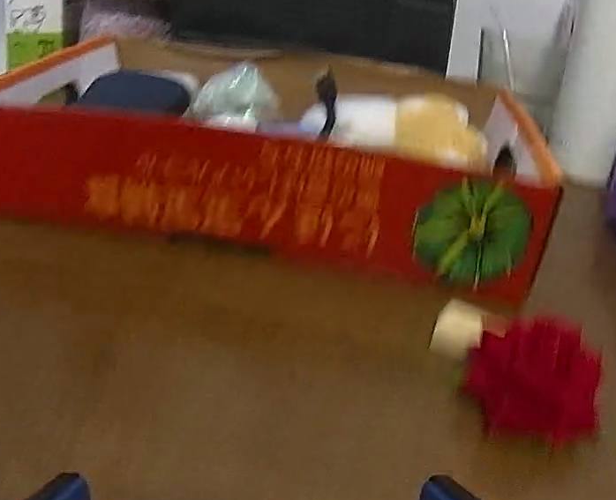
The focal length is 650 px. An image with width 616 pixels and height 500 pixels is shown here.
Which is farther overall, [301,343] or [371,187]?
[371,187]

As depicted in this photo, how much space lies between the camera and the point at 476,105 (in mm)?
496

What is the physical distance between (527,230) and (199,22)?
0.414 meters

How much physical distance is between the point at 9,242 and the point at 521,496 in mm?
277

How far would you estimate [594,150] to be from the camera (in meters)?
0.532

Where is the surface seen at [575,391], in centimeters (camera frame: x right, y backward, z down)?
(10.1, -22.8, 5.0)

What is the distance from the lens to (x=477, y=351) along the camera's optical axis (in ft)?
0.844

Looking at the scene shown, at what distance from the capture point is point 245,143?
1.003ft

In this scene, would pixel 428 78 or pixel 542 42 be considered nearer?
pixel 428 78

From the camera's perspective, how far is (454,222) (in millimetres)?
309

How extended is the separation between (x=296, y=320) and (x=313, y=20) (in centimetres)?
37.1

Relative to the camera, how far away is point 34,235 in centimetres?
33.4

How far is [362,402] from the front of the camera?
0.246 meters

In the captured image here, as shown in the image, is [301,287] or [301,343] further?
[301,287]

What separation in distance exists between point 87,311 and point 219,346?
0.204ft

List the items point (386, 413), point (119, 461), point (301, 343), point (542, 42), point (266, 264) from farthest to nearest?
point (542, 42) → point (266, 264) → point (301, 343) → point (386, 413) → point (119, 461)

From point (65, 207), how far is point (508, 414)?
0.812 ft

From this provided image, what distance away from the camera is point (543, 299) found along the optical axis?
340 mm

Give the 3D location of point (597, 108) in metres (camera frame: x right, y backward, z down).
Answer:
(0.248, -0.516, -0.126)

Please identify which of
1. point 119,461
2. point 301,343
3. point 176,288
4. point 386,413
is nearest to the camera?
point 119,461

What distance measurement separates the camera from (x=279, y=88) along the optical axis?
51.4 centimetres

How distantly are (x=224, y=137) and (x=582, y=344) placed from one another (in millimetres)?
182

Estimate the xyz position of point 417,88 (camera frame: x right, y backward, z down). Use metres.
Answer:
(0.086, -0.497, -0.126)
